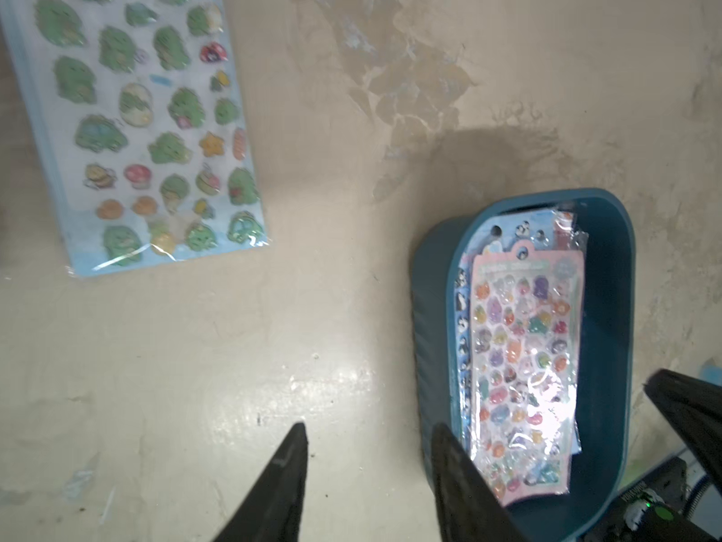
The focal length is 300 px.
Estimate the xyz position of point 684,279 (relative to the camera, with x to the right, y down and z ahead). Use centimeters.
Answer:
(38.9, 1.0, 35.0)

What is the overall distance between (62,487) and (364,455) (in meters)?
0.18

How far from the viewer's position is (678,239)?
1.099 feet

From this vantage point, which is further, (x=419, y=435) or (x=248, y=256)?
(x=419, y=435)

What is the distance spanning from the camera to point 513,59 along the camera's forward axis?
23.1 cm

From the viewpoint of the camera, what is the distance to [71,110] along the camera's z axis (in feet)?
0.50

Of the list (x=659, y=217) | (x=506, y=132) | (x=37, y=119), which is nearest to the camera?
(x=37, y=119)

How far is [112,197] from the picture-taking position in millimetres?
163

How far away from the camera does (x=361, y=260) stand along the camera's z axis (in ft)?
0.70

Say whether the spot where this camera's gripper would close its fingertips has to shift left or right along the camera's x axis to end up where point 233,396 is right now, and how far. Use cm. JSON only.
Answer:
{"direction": "left", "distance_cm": 8.5}

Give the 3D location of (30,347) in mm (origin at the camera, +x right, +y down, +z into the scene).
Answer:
(-170, 37, 163)

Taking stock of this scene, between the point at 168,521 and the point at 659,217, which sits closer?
the point at 168,521

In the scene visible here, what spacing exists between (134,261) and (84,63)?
94 millimetres

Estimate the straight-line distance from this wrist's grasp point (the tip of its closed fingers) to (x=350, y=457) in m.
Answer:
0.16

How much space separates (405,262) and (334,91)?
0.12 m

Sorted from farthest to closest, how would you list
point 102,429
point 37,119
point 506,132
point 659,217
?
point 659,217 → point 506,132 → point 102,429 → point 37,119

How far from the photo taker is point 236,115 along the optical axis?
0.18 m

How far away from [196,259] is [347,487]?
0.615 feet

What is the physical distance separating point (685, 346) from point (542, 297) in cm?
31.7

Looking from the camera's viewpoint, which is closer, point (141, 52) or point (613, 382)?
point (141, 52)

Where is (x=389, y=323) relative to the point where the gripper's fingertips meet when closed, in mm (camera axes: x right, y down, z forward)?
(18, -12, 129)

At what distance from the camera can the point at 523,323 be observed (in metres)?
0.22

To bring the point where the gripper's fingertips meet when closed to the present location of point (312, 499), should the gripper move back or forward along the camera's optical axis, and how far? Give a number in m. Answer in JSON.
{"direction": "back", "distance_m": 0.026}

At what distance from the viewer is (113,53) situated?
0.507ft

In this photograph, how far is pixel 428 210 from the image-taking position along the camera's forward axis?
0.23m

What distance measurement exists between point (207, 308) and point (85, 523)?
0.13 metres

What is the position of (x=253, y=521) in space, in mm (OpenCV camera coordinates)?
(-19, 42, 56)
